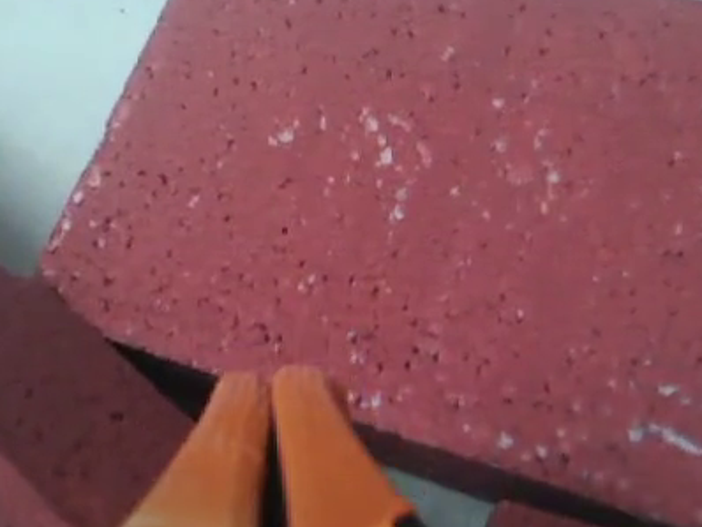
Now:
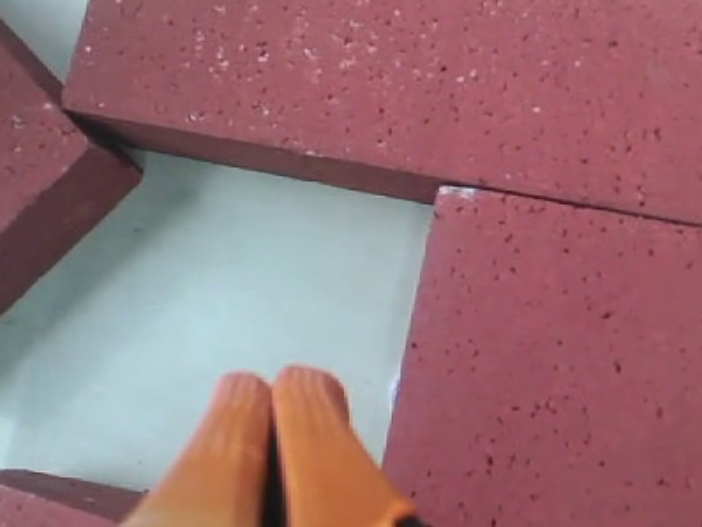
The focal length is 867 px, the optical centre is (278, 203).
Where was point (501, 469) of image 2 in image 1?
out of view
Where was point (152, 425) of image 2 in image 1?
out of view
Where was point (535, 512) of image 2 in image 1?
out of view
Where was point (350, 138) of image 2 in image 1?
out of view
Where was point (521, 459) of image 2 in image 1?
out of view
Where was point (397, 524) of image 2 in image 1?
on the gripper
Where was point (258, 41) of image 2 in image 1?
out of view
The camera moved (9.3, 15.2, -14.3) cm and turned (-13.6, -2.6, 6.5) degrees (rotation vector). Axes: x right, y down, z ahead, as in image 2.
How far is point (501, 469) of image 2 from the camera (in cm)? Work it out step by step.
Same point in image 1: out of view, so can't triangulate
Depth ≈ 23.7 cm
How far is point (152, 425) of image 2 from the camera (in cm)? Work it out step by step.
Same point in image 1: out of view, so can't triangulate
Depth ≈ 31.3 cm
